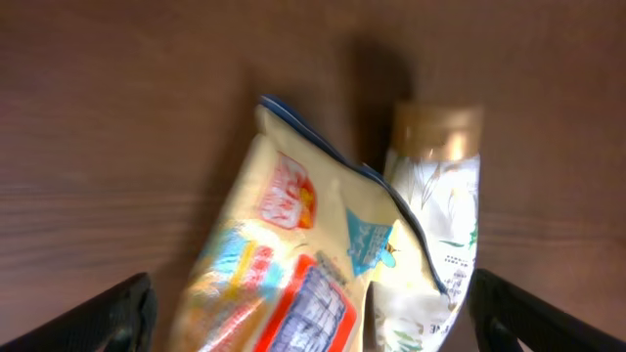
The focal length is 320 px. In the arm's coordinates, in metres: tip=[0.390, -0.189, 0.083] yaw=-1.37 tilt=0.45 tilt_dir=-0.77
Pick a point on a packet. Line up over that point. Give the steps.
Packet: pixel (314, 211)
Where the gripper would land: (264, 223)
Gap right in the image ≈ 0.024 m
Gap up in the image ≈ 0.004 m
Image right, in the arm's axes = (cos(yaw), sin(yaw)) = (cos(-1.37), sin(-1.37)) = (0.199, -0.980)
Image up, in the arm's axes = (-sin(yaw), cos(yaw)) = (0.980, 0.199)
Move = gap right · image right + gap up · image up = 0.024 · (0.199, -0.980) + 0.004 · (0.980, 0.199) = (0.009, -0.023) m
Goal = tip + move = (0.390, -0.189) + (0.009, -0.023) = (0.399, -0.212) m
Distance to move = √(0.009² + (-0.023)²) = 0.025 m
Lined up to begin with (within 0.02 m)? 0.025 ≥ 0.02, so no
